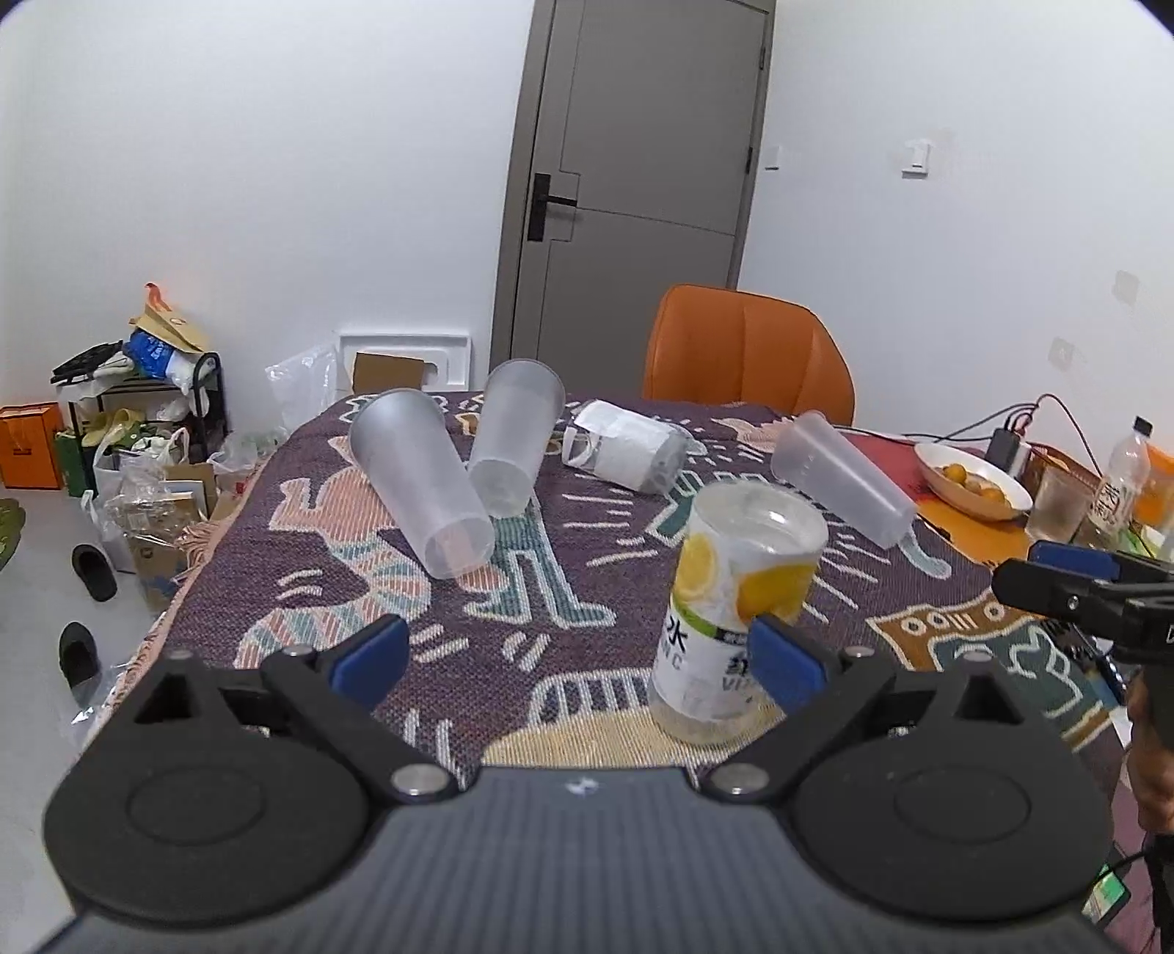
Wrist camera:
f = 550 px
The white-wrapped cup at column 633, row 452 has a width of 6.7 centimetres.
Of the two, the lemon-label cup at column 752, row 548 and the white-wrapped cup at column 633, row 452, the one nearest the camera is the lemon-label cup.
Measured point to point, the lemon-label cup at column 752, row 548 and the patterned cloth at column 532, row 654 are 16.2 centimetres apart.
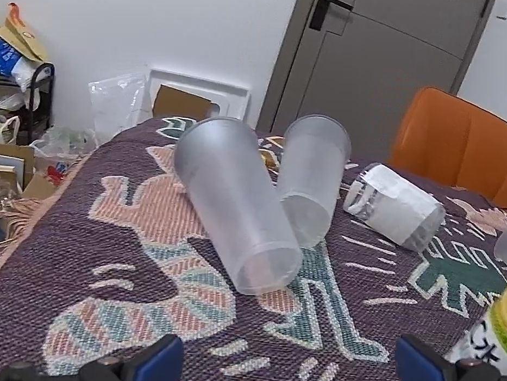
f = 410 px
The frosted cup at column 221, row 171 has a width of 6.5 centimetres.
Measured point to point, the frosted cup at column 221, row 171 and the patterned cloth at column 116, row 265 are 11.2 centimetres apart.
